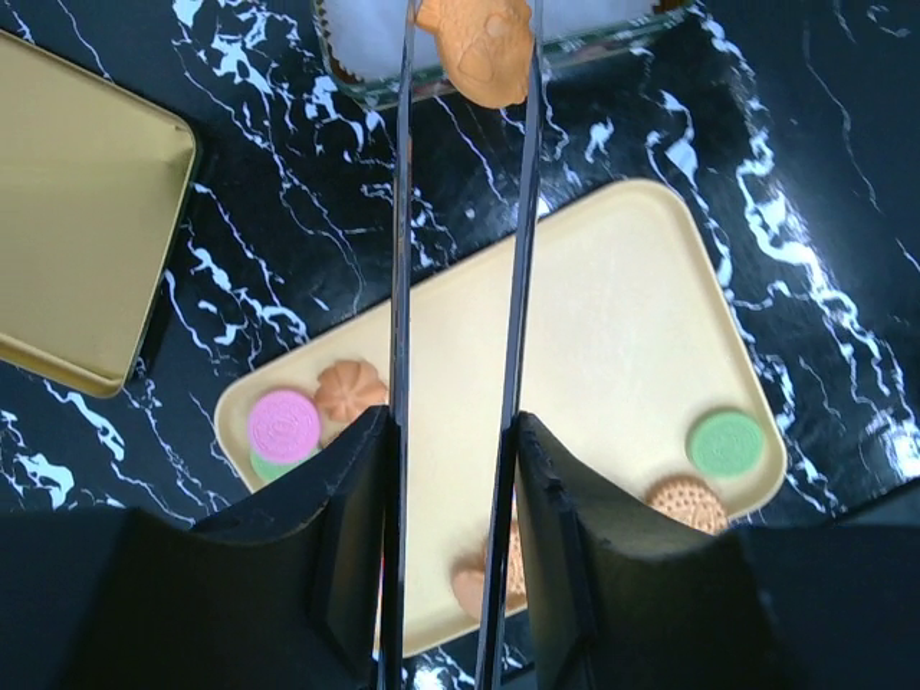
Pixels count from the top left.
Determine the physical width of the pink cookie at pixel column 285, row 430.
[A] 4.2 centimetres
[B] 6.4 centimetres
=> A
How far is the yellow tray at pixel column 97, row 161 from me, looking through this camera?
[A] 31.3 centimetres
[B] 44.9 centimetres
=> A
